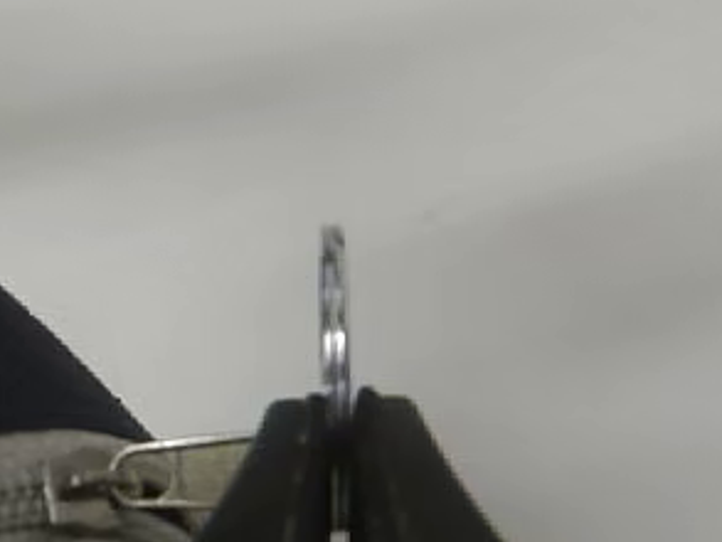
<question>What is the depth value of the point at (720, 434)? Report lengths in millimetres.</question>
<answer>334</answer>
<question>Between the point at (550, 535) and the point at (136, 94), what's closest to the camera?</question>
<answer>point at (550, 535)</answer>
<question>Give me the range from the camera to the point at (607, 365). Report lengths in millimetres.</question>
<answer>354</answer>
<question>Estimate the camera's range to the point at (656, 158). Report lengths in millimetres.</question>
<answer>409</answer>
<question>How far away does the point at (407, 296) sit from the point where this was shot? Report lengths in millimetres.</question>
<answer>382</answer>
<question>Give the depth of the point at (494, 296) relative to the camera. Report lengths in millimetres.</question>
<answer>377</answer>
